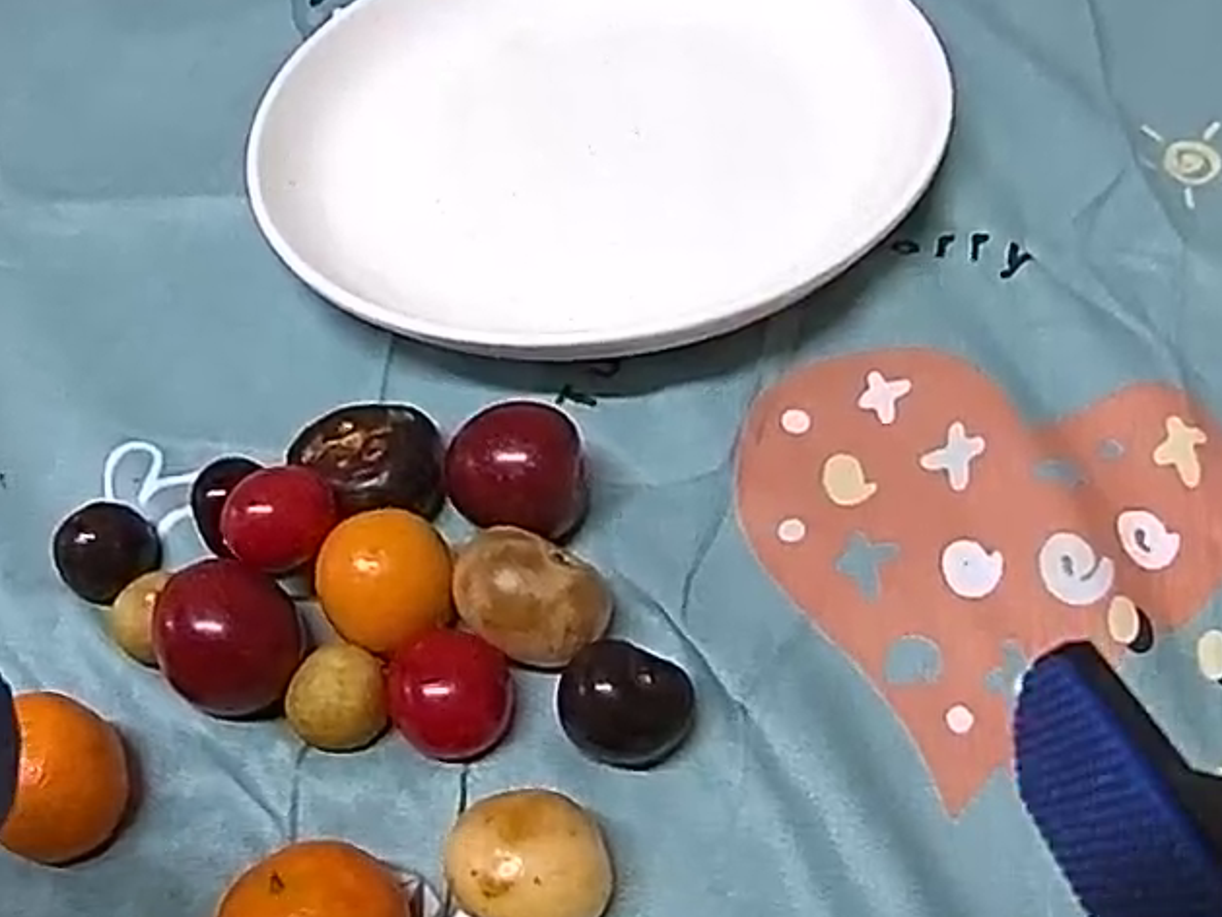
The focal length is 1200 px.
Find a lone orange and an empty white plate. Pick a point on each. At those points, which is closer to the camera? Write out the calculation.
Lone orange: at (61, 772), depth ≈ 27.4 cm
Empty white plate: at (601, 127), depth ≈ 45.3 cm
Depths: 27.4 < 45.3
Closer to the camera: lone orange
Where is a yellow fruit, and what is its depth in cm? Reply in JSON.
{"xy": [527, 865], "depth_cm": 23.9}
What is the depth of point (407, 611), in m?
0.300
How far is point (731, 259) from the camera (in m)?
0.391
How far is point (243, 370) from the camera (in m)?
0.398
